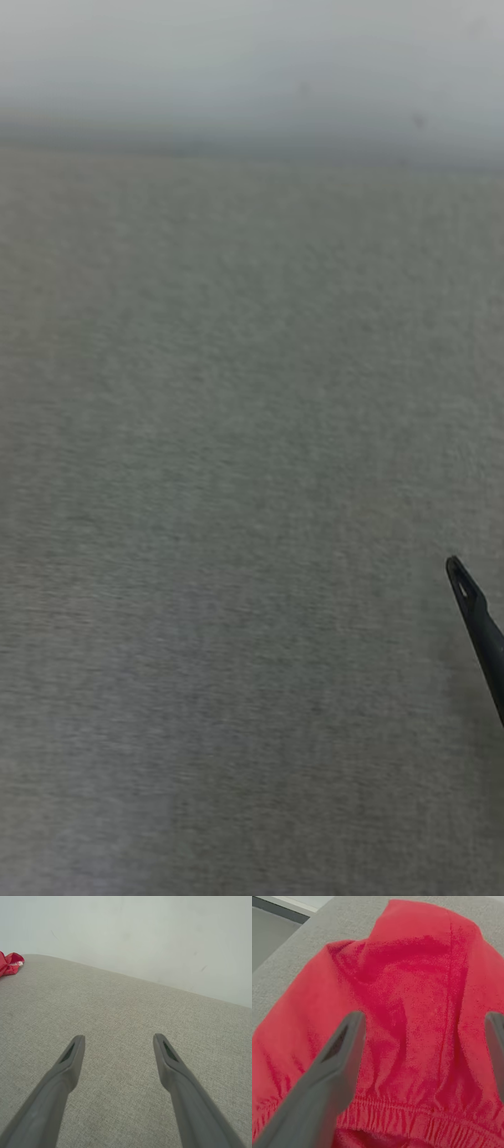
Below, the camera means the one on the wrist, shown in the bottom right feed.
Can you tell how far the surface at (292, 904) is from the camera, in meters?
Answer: Approximately 0.724 m
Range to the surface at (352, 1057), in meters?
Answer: Approximately 0.092 m
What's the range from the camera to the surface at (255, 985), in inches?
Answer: Approximately 10.8 in
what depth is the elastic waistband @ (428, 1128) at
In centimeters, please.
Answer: Approximately 15.8 cm
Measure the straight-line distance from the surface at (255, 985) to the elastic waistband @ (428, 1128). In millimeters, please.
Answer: Approximately 198 mm
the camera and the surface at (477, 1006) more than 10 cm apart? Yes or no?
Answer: Yes
